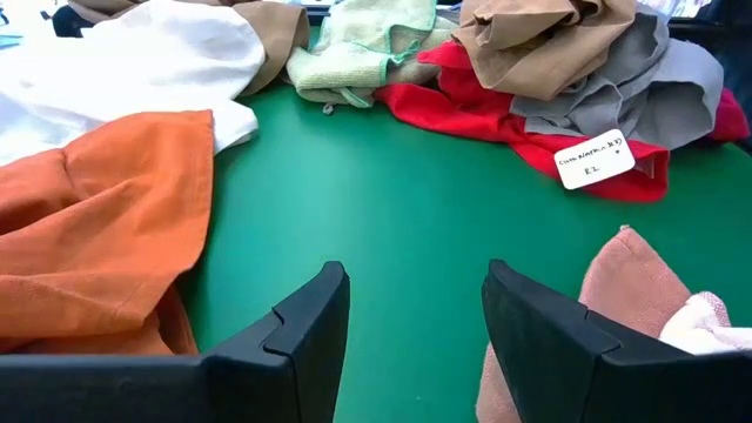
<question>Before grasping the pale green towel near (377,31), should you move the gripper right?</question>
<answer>No.</answer>
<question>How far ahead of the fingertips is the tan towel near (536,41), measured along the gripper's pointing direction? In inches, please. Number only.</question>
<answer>10</answer>
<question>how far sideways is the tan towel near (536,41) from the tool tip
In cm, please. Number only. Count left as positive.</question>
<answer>-13</answer>
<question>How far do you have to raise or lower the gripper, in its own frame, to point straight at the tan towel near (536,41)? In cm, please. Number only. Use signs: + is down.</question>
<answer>-9</answer>
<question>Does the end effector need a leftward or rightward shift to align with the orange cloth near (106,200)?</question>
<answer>left</answer>
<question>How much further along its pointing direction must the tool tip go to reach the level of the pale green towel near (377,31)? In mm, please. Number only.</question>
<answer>413</answer>
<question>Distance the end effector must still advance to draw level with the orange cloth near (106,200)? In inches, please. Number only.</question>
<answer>6</answer>
